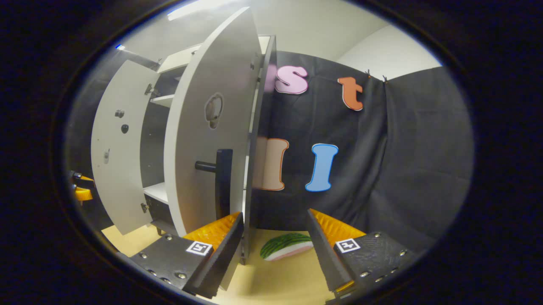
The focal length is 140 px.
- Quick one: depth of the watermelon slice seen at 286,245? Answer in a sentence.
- The watermelon slice seen at 286,245 sits 50.2 cm from the camera.
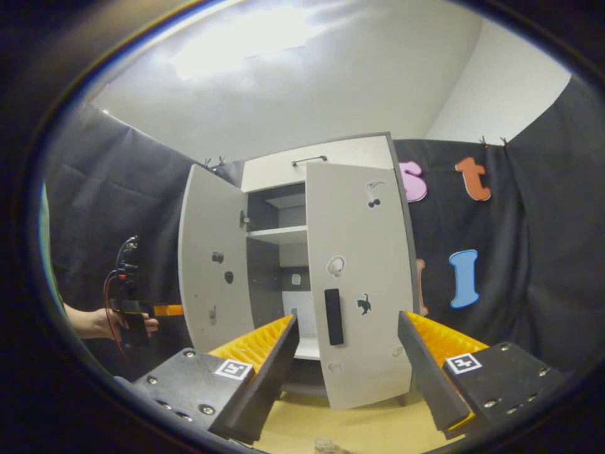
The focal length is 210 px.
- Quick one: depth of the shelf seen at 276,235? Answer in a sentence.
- The shelf seen at 276,235 sits 67.0 cm from the camera.
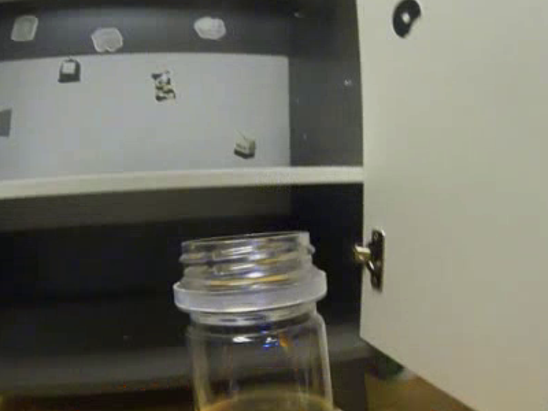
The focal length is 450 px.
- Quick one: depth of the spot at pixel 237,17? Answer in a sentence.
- The spot at pixel 237,17 sits 62.8 cm from the camera.
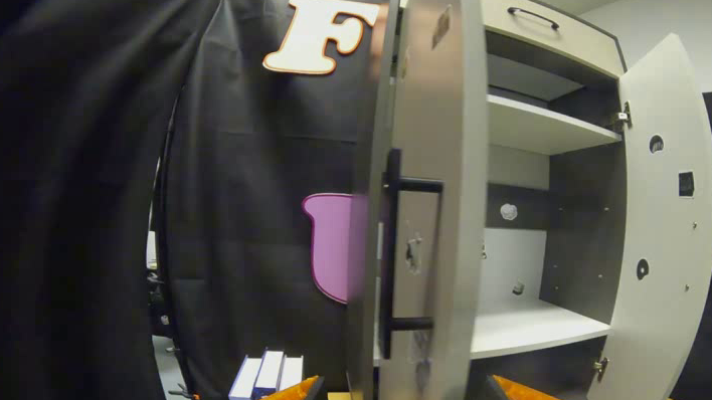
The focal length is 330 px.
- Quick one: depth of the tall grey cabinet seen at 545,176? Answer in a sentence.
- The tall grey cabinet seen at 545,176 sits 71.9 cm from the camera.
